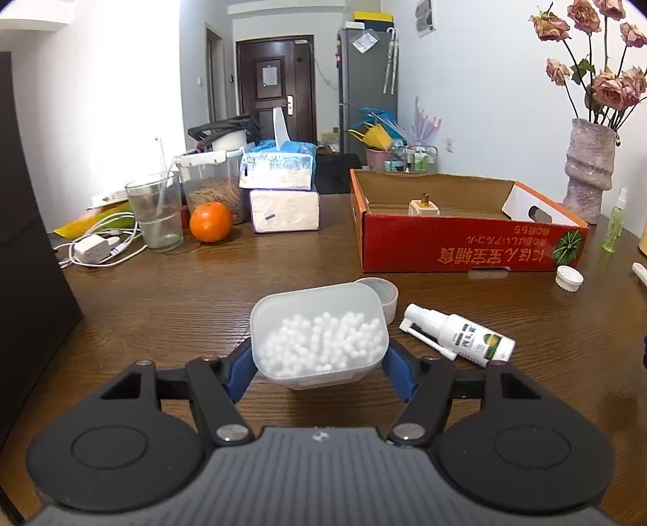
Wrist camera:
The cardboard box located at <497, 223>, as compared with the orange located at <210, 223>, is found further to the right in the image.
With respect to the cardboard box located at <497, 223>, the white plastic container located at <338, 300> is positioned to the left in the frame.
Pushing the orange located at <210, 223> to the white plastic container located at <338, 300> moves it, in depth from the camera, closer
Pushing the cardboard box located at <497, 223> to the white plastic container located at <338, 300> moves it, in depth from the camera, closer
